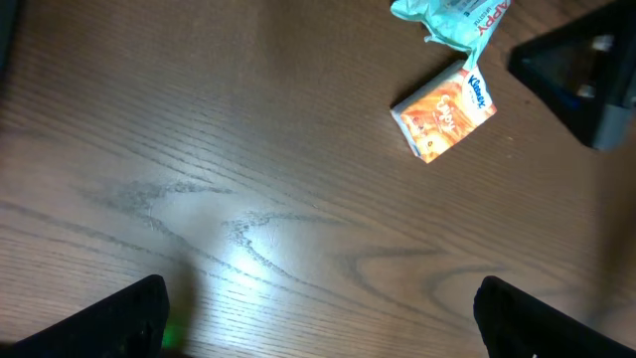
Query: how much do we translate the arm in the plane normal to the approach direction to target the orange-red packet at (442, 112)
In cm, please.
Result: 9.9 centimetres right, 0.7 centimetres up
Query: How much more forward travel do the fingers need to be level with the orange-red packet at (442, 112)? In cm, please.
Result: Roughly 18.5 centimetres
